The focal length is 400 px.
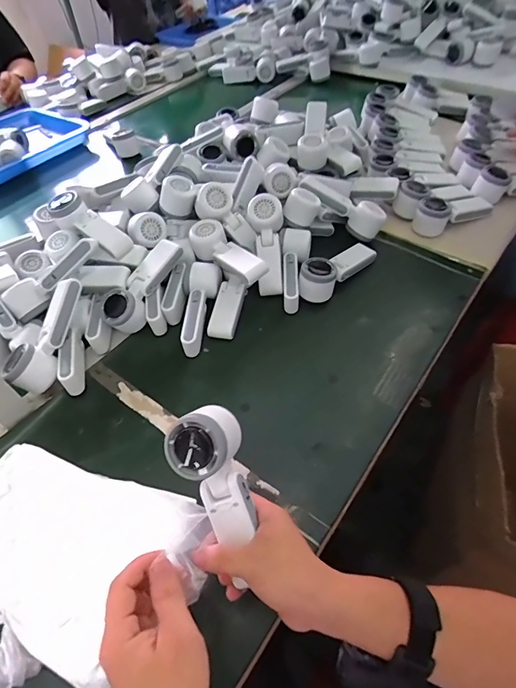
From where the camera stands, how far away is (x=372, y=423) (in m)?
0.539

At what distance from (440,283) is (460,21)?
0.893m

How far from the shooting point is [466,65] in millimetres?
1118

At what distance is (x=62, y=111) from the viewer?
1139 mm

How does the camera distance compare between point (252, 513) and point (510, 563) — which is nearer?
point (252, 513)

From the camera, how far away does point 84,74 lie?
4.106 feet

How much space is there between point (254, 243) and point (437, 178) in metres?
0.483

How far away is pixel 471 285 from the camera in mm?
684

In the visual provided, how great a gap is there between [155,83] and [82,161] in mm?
433

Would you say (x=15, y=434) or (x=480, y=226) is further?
(x=480, y=226)

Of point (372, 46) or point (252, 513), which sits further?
point (372, 46)

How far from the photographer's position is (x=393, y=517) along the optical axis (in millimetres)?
831

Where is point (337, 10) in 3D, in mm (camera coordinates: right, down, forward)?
(254, -1065, 1293)

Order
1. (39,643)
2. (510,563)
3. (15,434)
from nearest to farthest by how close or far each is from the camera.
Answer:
(39,643), (15,434), (510,563)

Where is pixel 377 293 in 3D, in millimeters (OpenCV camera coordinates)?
(204, -86, 689)

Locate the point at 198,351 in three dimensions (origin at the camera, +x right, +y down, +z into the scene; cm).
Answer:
(-9.1, 1.1, 61.4)

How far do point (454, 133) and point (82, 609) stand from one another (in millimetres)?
1107

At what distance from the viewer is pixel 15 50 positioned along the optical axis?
4.811 feet

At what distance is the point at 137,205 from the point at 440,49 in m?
0.981

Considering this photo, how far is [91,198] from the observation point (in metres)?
0.753

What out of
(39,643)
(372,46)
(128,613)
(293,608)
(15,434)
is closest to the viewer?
(128,613)

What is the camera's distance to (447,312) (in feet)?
2.126

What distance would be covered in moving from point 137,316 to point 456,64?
1.157m
